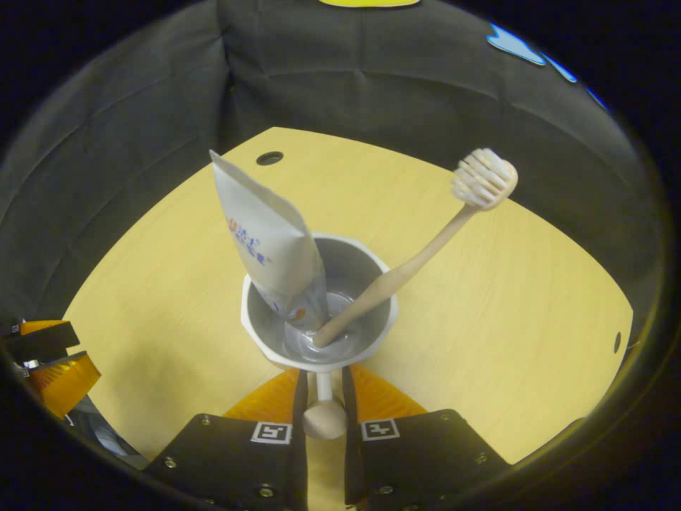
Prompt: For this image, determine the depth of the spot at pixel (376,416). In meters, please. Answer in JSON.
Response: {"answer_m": 0.073}

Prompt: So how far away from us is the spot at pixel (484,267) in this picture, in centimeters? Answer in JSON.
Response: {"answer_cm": 22.6}

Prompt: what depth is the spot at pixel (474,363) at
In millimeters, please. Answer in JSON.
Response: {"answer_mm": 164}

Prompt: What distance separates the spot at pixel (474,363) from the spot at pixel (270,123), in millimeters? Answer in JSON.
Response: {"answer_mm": 860}

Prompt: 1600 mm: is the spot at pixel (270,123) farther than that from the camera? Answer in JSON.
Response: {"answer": false}

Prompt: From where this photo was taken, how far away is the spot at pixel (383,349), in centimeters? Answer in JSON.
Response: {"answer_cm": 17.6}

